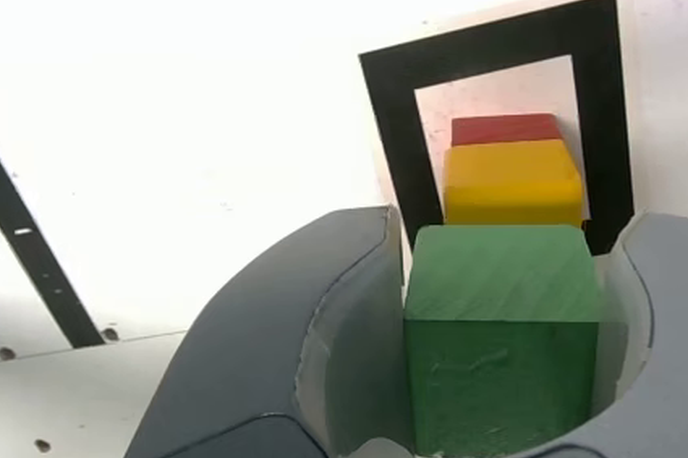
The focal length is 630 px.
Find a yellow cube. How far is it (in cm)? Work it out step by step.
Position in the image: (517, 182)
Endpoints: (445, 182), (581, 182)
Size in pixels = 581 - 445 = 136 px
True size: about 4.1 cm
Distance = focal length * true size / size in pixels = 630 * 4.1 / 136 = 19.0 cm
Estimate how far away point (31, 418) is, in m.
0.360
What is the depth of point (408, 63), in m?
0.247
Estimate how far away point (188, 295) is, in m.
0.309
